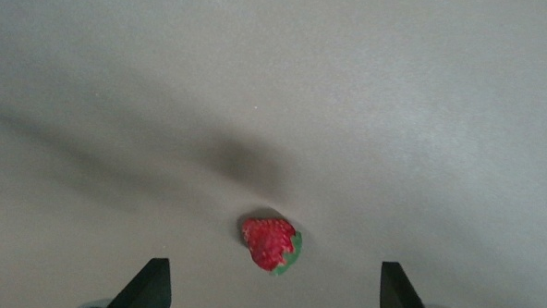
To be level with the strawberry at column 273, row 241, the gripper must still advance 42 millimeters.
